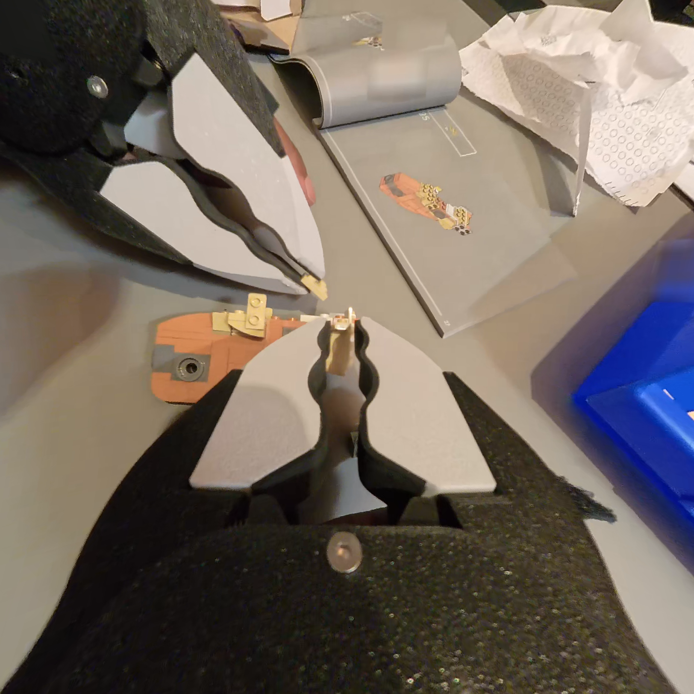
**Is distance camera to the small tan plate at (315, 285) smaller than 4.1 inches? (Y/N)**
N

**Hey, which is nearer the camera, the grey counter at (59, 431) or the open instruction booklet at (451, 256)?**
I'd say the grey counter.

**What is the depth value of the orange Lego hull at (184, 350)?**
Somewhere near 5.5 inches.

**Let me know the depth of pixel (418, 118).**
About 10.1 inches from the camera.

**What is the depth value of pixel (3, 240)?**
Approximately 6.4 inches.

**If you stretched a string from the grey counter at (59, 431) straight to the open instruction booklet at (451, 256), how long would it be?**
Estimated: 9.5 inches.

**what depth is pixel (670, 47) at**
Estimated at 10.4 inches.

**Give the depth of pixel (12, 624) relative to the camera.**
4.5 inches, roughly.

